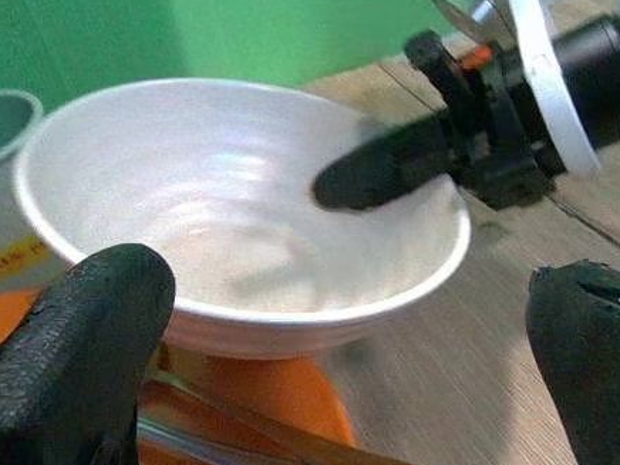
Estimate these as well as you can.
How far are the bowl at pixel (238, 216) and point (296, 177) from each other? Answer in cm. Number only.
3.4
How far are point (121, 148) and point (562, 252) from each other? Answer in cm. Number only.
21.4
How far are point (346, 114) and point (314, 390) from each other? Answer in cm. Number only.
13.1
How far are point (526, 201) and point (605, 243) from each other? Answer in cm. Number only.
8.4
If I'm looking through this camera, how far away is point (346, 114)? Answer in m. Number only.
0.281
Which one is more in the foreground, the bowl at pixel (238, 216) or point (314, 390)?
point (314, 390)
